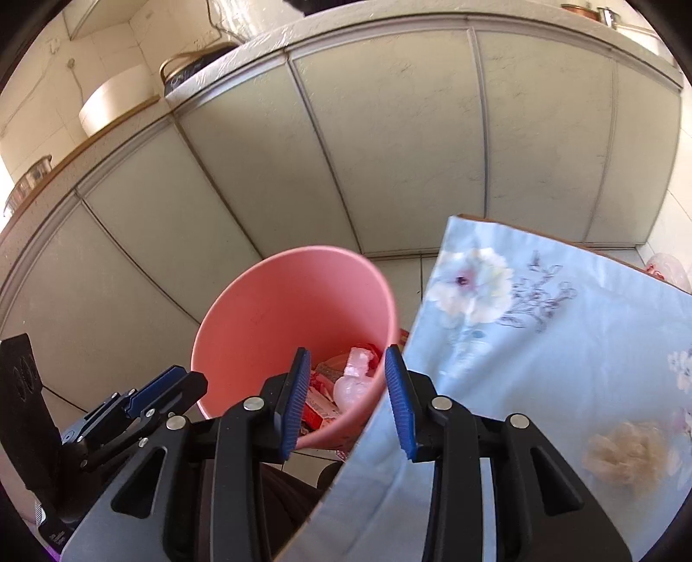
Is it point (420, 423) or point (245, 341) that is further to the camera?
point (245, 341)

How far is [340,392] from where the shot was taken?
32.9 cm

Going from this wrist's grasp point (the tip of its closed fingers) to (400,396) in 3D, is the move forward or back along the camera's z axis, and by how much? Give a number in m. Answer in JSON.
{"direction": "back", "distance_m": 0.043}

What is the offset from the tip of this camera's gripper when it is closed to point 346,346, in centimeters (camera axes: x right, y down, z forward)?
(-0.2, 6.3, 29.4)

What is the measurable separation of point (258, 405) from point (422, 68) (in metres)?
0.610

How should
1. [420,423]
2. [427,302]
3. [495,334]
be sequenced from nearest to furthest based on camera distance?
[420,423]
[495,334]
[427,302]

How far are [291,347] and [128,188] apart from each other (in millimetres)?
538

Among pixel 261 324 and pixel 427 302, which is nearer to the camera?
pixel 427 302

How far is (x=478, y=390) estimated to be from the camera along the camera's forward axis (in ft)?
0.547

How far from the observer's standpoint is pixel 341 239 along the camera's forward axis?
0.844m

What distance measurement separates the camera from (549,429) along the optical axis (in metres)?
0.128

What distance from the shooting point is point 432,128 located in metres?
0.508

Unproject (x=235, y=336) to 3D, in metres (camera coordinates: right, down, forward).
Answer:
(-0.139, 0.064, 0.310)

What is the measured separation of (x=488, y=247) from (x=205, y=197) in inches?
29.83

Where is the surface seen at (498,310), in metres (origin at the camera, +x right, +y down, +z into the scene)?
(0.127, 0.021, 0.197)

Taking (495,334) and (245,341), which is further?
(245,341)

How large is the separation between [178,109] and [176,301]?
0.537 m

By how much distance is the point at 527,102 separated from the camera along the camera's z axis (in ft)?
1.255

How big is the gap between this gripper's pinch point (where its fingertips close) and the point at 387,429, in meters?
0.079

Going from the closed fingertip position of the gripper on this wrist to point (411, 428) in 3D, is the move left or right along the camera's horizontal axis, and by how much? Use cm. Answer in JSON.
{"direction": "right", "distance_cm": 1.9}

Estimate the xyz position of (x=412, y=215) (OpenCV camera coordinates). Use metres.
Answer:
(0.185, -0.198, 0.720)

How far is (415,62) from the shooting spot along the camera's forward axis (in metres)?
0.389

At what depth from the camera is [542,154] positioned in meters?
0.468

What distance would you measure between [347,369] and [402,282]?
52.3 cm

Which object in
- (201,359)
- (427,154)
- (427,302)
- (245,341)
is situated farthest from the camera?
(427,154)

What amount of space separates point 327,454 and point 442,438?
0.650 meters

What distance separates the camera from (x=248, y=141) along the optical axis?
59.7cm
